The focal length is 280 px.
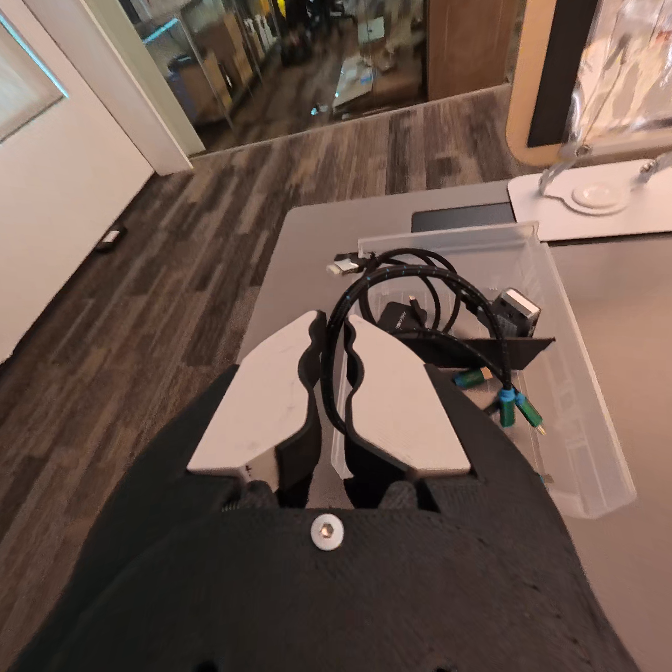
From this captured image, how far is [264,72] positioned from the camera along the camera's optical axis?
3813 mm

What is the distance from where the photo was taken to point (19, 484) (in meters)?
1.311

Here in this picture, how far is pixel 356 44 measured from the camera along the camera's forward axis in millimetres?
3466

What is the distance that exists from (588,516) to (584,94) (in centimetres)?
40.9

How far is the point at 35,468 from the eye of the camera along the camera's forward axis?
4.378ft

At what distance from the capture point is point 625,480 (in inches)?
7.67

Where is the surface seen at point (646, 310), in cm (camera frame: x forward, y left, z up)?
(34.4, -37.9, 3.1)

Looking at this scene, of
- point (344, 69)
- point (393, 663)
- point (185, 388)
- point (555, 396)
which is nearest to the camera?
point (393, 663)

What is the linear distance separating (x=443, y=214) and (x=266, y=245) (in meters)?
1.481

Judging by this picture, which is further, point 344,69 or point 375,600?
point 344,69

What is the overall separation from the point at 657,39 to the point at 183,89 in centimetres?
363.4

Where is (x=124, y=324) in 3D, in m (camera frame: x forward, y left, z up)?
(1.738, 1.302, 0.068)

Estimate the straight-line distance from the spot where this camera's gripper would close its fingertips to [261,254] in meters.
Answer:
1.760

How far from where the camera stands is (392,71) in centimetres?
236.6

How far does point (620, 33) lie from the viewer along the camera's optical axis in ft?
0.879

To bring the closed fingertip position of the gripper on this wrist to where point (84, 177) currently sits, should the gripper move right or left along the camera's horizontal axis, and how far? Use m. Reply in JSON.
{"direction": "left", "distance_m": 1.978}

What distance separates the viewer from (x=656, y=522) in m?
0.250

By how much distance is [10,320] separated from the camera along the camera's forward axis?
180.2 cm

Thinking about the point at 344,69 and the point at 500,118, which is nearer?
the point at 500,118

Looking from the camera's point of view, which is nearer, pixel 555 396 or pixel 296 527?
pixel 296 527

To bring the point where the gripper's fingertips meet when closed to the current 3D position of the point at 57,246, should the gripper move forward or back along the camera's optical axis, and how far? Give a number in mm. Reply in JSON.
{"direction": "forward", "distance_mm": 1904}

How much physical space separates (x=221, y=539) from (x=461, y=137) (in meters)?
2.451

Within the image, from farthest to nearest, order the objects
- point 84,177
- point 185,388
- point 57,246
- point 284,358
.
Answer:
point 84,177
point 57,246
point 185,388
point 284,358

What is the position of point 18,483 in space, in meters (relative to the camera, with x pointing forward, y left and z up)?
(1.315, 1.480, -0.688)

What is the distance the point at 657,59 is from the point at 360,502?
52.9cm

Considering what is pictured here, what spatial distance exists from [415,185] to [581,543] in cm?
188.3

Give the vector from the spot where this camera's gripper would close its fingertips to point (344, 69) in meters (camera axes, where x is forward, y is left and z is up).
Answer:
(2.596, -0.087, 2.581)
